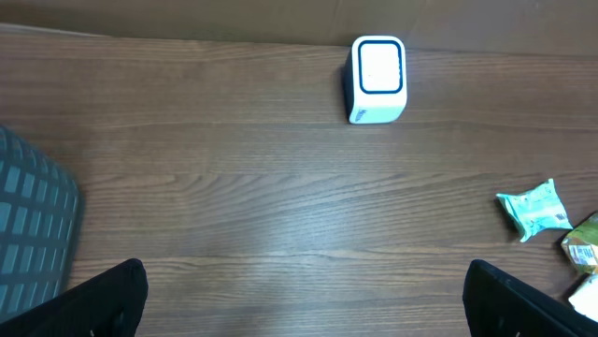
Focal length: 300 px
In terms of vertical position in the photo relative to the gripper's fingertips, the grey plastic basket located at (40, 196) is further up.
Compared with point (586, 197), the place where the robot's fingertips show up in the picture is lower.
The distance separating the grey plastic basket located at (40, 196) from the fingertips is 14.4 inches.
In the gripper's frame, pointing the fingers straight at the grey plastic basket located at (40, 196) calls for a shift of 11.2 inches left and 3.9 inches down.
